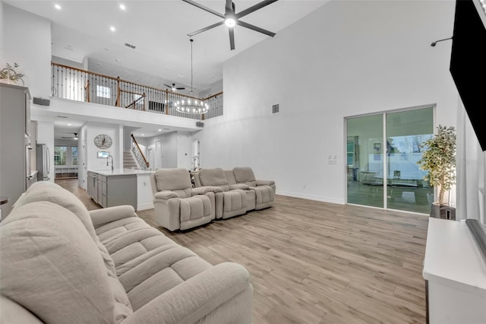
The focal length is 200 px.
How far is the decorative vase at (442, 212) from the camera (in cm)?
297.1
